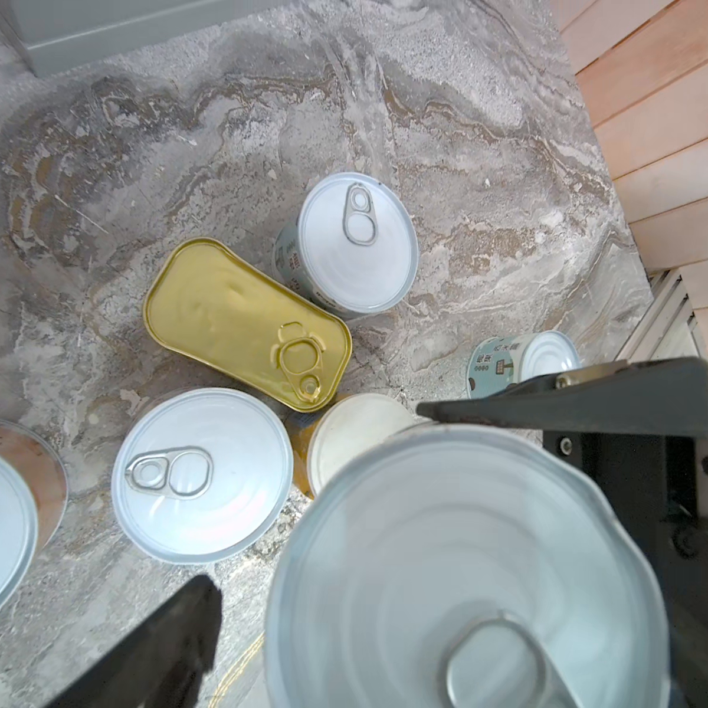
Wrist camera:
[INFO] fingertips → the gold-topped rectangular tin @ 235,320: 15.8 cm
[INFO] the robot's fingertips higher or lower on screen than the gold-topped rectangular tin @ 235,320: lower
